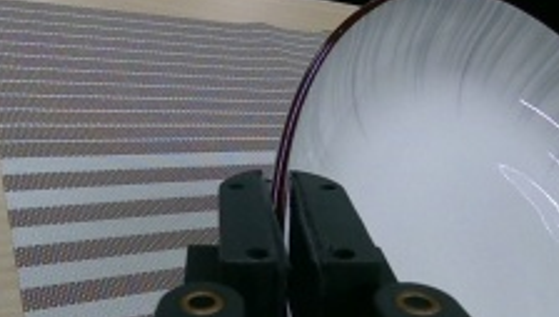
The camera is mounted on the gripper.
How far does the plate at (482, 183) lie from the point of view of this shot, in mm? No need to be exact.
~189 millimetres
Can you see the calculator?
no
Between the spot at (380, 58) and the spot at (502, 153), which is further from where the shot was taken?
the spot at (502, 153)
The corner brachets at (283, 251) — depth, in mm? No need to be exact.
no corner brachets in view
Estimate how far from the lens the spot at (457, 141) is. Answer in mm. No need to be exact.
~188 millimetres
